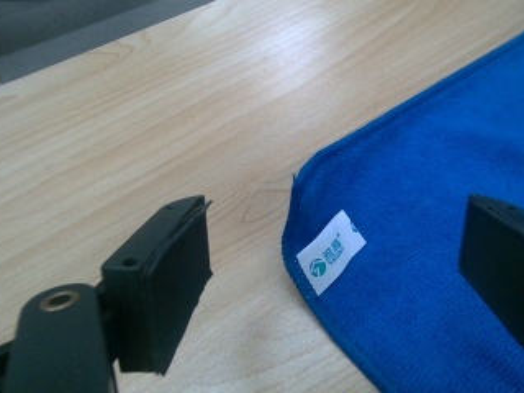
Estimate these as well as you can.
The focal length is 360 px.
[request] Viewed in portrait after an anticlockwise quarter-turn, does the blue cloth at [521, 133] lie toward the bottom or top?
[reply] Top
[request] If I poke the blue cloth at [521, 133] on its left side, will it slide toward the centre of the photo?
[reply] No
